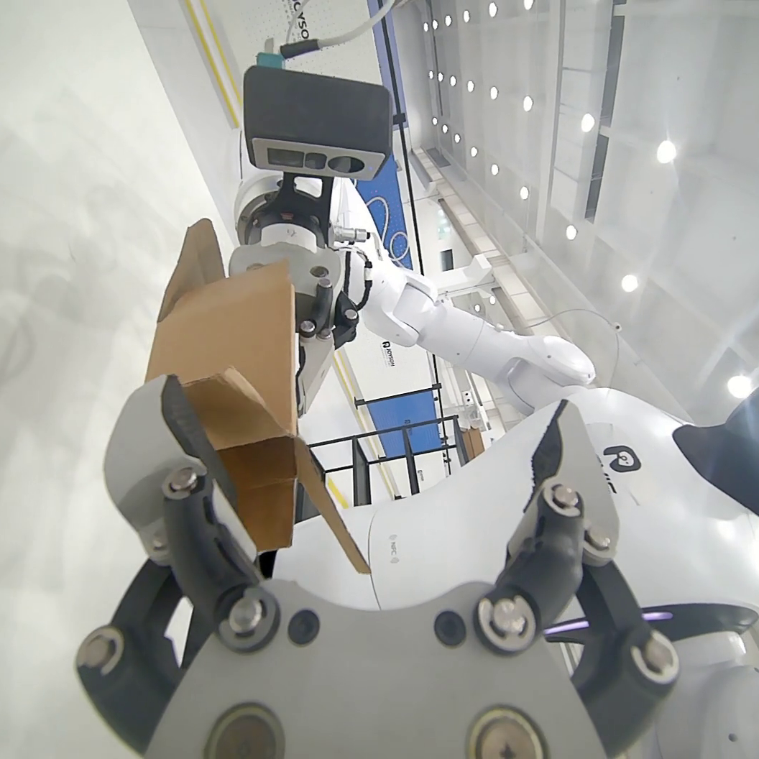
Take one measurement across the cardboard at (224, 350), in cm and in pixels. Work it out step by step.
Real size ≈ 21.0 cm
Edge pixels: (191, 226), (277, 548)
Size in the image = sqrt((277 - 191)^2 + (548 - 226)^2) = 333 px
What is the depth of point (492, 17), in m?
4.35
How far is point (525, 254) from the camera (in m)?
5.58
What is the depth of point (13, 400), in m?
0.21
